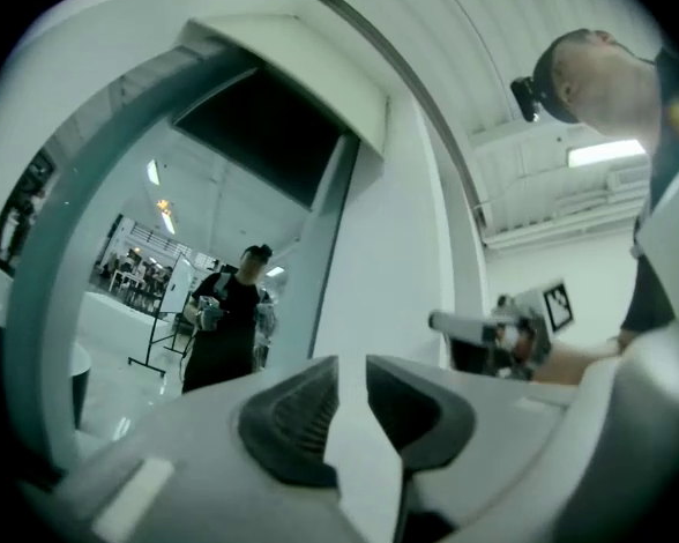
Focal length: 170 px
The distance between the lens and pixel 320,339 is 45.0 centimetres.
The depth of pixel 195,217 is 257.5 centimetres.
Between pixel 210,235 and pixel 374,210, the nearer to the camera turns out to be pixel 374,210.
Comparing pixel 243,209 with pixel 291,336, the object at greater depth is pixel 243,209.
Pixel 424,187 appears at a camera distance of 38.7 centimetres.
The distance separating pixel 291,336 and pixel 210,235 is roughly 365.6 centimetres.
